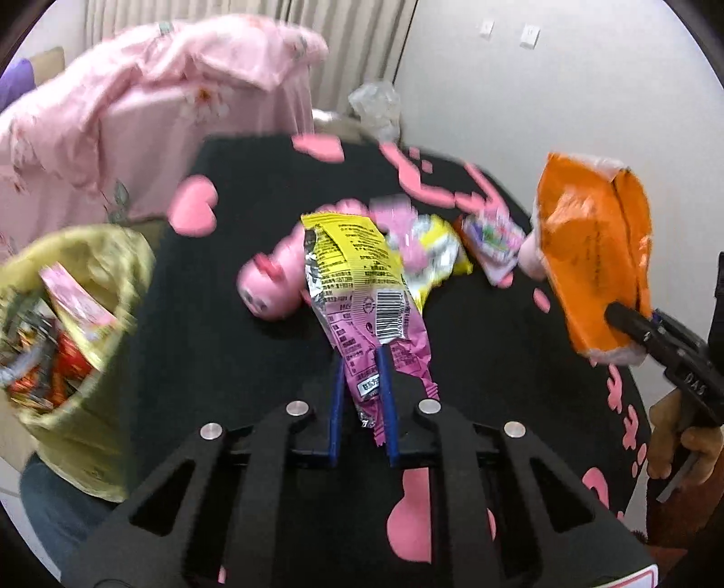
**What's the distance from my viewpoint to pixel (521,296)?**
around 10.2 inches

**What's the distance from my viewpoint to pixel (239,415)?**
around 5.0 inches

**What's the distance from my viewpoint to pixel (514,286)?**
around 10.5 inches

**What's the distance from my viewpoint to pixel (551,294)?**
around 11.1 inches

